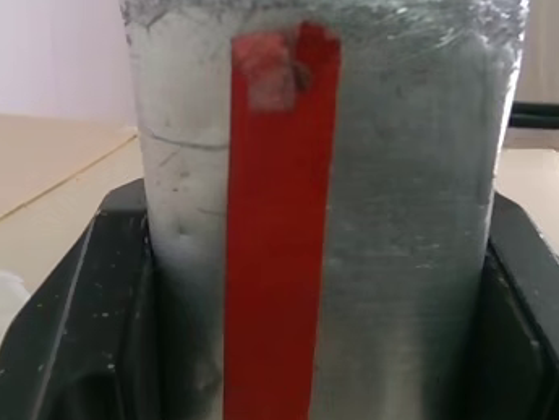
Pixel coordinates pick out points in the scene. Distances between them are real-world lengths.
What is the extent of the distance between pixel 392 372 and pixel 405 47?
35 millimetres

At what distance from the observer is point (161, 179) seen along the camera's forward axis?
67 mm

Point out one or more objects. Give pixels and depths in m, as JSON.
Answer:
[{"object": "jar", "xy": [363, 248], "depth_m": 0.064}]

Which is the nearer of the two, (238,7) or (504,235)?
(238,7)

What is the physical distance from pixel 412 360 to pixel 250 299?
2.0cm

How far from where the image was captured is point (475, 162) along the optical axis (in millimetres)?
64

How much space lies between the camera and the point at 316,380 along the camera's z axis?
6.9 centimetres

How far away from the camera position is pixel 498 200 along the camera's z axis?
0.272 feet

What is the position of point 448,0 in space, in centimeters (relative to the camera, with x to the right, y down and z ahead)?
(1.5, -1.9, 5.8)

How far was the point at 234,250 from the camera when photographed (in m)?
0.06

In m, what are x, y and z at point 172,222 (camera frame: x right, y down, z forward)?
(-0.011, 0.001, 0.068)

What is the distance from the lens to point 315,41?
0.06 metres

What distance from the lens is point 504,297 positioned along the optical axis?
0.225 feet

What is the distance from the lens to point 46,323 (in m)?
0.06
